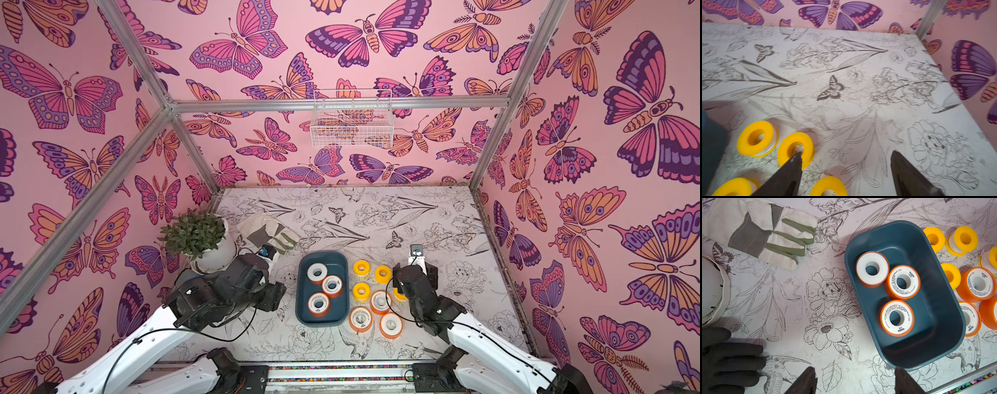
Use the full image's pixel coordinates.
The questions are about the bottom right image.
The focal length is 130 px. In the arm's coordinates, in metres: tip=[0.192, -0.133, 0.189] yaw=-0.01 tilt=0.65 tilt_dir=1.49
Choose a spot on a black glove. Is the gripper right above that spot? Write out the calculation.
Black glove: pixel (710, 362)
Where the gripper would land: (852, 343)
Error right in the image: about -0.261 m
Error up in the image: about -0.028 m
Image right, in the arm's axes = (cos(yaw), sin(yaw)) = (cos(-0.01), sin(-0.01)) = (1.000, -0.010)
Image up, in the arm's axes = (-sin(yaw), cos(yaw)) = (0.010, 1.000)
Move = error right * image right + error up * image up = -0.261 * (1.000, -0.010) + (-0.028) * (0.010, 1.000) = (-0.261, -0.025) m
New position = tip + move = (0.192, -0.133) + (-0.261, -0.025) = (-0.069, -0.158) m
Length of the move = sqrt((-0.261)^2 + (-0.025)^2) = 0.262 m
Lined up (within 0.02 m)? 0.262 >= 0.02, so no
